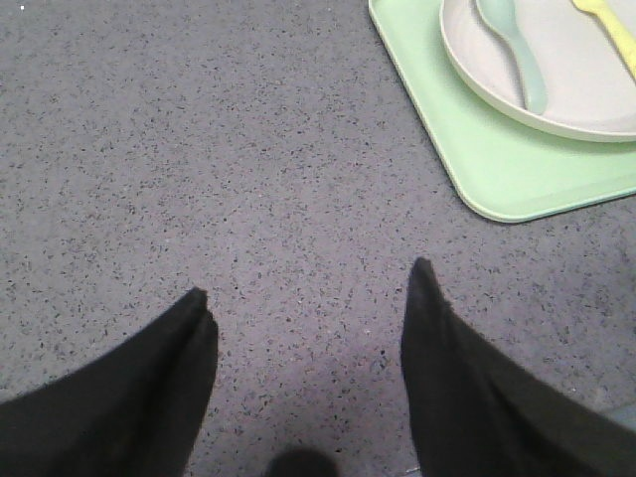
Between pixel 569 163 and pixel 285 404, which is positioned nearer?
pixel 285 404

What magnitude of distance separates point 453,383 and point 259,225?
25.7 centimetres

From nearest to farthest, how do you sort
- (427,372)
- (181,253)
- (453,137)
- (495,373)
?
(495,373)
(427,372)
(181,253)
(453,137)

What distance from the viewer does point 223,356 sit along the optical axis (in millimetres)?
292

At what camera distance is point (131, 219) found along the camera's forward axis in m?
0.341

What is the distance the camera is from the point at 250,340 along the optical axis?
297mm

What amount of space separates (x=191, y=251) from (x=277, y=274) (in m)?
0.061

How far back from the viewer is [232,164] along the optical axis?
365 millimetres

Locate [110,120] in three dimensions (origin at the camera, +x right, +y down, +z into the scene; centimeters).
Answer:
(-16.4, -7.6, 38.8)

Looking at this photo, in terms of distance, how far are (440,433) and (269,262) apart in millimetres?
236

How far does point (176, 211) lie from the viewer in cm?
34.4

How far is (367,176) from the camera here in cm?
35.7

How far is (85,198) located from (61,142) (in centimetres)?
5.9

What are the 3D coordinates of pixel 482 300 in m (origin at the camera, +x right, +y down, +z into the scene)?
(0.103, 0.053, 0.307)

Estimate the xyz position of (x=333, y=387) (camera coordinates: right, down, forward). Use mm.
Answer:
(8, 99, 282)

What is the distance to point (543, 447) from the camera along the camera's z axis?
0.065 metres

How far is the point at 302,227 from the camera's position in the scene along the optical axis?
1.104 feet

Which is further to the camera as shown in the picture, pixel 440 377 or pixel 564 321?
pixel 564 321

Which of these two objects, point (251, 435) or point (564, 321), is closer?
point (251, 435)

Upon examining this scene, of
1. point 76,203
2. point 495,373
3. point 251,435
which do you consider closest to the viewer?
point 495,373

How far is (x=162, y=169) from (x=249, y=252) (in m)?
0.099

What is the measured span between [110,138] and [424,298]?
33.4 cm

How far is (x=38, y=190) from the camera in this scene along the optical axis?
1.163 feet
